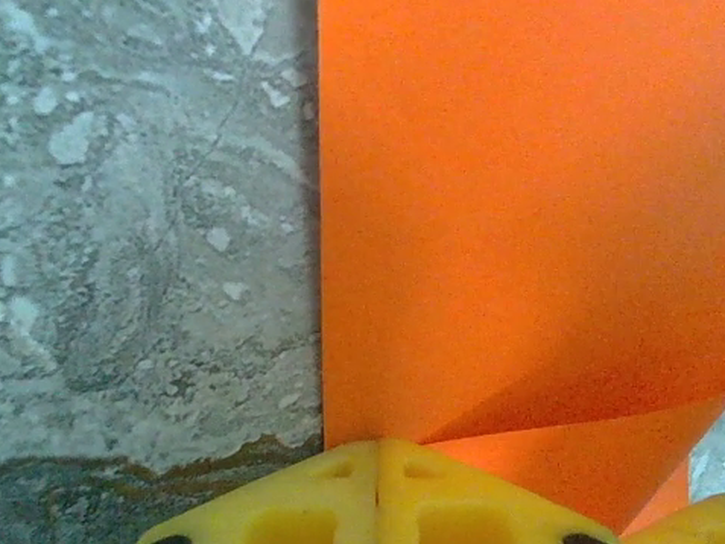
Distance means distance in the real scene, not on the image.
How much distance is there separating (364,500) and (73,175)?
0.157 ft

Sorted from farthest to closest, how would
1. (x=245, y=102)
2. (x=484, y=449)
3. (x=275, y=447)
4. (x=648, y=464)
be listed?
(x=648, y=464)
(x=484, y=449)
(x=275, y=447)
(x=245, y=102)

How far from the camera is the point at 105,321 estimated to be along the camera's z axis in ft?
0.213

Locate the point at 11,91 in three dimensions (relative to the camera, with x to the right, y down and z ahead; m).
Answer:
(-0.031, -0.016, 0.052)

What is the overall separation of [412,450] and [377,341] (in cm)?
1.6

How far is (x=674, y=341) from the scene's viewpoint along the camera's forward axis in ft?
0.412

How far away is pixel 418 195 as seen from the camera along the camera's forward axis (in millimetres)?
78

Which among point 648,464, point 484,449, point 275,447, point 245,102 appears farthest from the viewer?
point 648,464

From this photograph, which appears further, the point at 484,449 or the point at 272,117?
the point at 484,449

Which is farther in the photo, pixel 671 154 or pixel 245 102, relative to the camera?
pixel 671 154

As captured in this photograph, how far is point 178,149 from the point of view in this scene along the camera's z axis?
0.062 metres

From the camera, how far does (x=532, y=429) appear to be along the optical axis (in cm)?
11.3

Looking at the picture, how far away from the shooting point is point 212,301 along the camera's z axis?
0.070 metres

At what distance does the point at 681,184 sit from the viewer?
0.108m

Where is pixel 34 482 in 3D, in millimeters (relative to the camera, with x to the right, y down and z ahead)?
(-37, 24, 68)

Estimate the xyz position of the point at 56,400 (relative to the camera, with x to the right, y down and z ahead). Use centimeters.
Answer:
(-3.3, 1.4, 6.6)

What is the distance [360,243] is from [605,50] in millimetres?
47

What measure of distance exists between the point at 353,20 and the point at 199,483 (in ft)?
0.201

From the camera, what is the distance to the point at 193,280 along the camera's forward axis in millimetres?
68

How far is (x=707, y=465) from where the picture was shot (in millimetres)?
164

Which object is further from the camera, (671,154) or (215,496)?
(671,154)

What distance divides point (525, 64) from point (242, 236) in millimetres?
44

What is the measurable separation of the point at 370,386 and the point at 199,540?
32 mm
